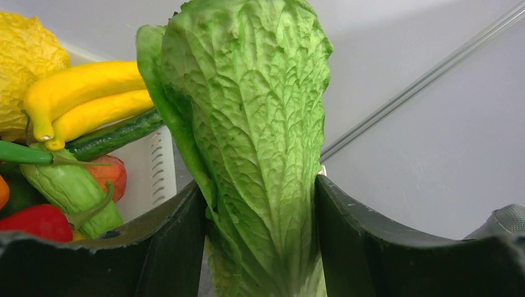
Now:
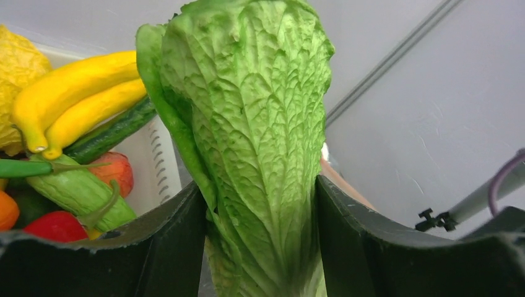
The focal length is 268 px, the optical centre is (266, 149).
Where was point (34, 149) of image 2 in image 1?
[39, 137]
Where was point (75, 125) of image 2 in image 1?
[82, 122]
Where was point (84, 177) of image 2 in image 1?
[81, 174]
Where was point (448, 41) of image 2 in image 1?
[433, 104]
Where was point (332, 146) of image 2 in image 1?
hidden
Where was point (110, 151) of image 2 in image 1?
[109, 154]
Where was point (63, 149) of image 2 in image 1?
[66, 143]
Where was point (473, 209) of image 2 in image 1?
hidden
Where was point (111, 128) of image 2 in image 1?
[116, 131]
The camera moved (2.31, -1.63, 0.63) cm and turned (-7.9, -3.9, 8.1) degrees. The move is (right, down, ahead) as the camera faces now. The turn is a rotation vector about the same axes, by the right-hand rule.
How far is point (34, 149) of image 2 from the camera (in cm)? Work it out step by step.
Same point in image 1: (39, 137)
Lens distortion: small
With the camera's turn undone = (39, 137) rotated by (7.9, 3.9, -8.1) degrees = (65, 131)
Disparity in x = 65 − 34 = 31 px
Pixels from centre = 65 − 266 = -201 px
Depth = (focal length × move right − pixels from centre × move ahead) / disparity = (268 × 2.31 − (-201) × 0.63) / 31 = (619.08 − (-126.63)) / 31 = 745.71 / 31 = 24.1 cm
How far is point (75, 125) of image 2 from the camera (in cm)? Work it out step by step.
Same point in image 1: (82, 122)
Lens distortion: small
With the camera's turn undone = (82, 122) rotated by (7.9, 3.9, -8.1) degrees = (100, 111)
Disparity in x = 100 − 75 = 25 px
Pixels from centre = 100 − 266 = -166 px
Depth = (focal length × move right − pixels from centre × move ahead) / disparity = (268 × 2.31 − (-166) × 0.63) / 25 = (619.08 − (-104.58)) / 25 = 723.66 / 25 = 28.9 cm
